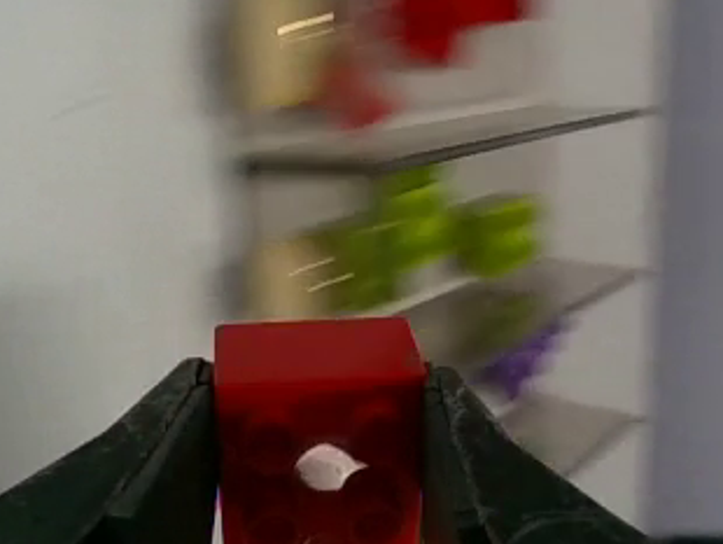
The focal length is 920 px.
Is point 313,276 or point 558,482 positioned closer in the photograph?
point 558,482

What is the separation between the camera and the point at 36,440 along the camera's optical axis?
0.893ft

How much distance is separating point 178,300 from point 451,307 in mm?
145

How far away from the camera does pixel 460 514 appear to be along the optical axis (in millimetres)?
90

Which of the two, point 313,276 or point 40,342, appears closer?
point 40,342

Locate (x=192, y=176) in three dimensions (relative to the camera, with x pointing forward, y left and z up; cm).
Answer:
(31.2, 5.7, 3.2)

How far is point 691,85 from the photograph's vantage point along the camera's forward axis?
2.106 ft

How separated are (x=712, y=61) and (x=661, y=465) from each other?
303 mm

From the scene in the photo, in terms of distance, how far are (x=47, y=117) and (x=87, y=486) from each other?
197 mm

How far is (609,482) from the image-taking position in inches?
25.56

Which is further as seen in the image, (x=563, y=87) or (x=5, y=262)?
(x=563, y=87)

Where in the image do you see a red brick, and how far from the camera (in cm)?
[318, 519], 14.2 cm

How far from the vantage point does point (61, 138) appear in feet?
0.89

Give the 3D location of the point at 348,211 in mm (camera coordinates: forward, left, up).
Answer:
(368, 5, 24)

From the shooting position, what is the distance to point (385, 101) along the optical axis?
38.5cm

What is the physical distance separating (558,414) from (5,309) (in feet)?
1.05

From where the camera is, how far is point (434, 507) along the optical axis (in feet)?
0.39

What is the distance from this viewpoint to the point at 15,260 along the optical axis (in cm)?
26.2
